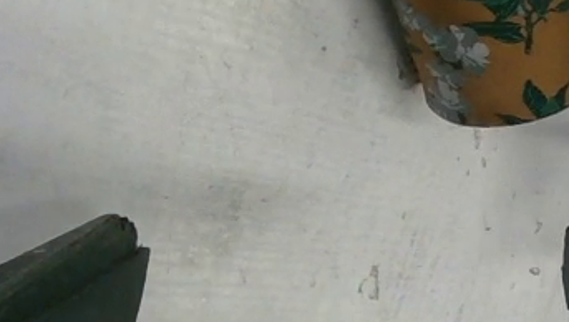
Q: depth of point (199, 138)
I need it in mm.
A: 200
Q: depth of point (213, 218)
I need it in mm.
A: 208
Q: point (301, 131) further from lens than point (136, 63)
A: yep
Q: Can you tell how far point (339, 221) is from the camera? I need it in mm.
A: 243
